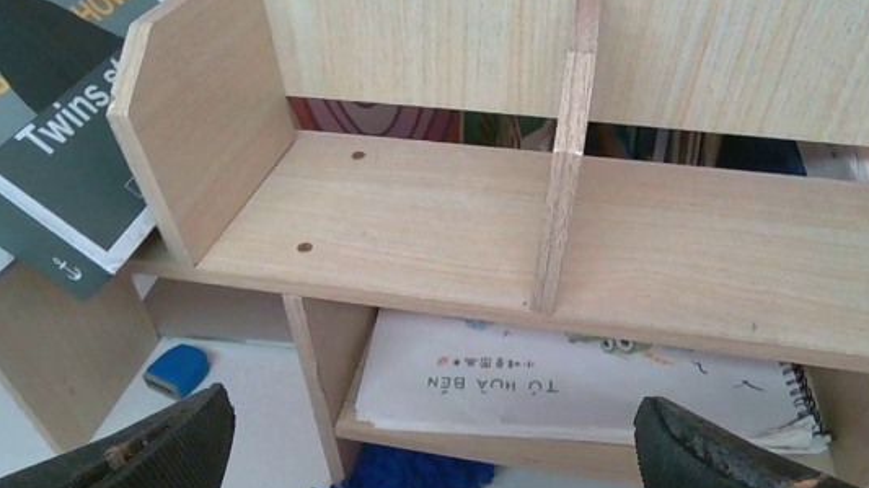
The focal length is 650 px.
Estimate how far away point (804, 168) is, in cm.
44.4
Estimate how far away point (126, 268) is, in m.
0.348
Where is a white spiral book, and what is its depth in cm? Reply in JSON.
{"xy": [450, 376], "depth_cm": 42.9}
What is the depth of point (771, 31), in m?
0.322
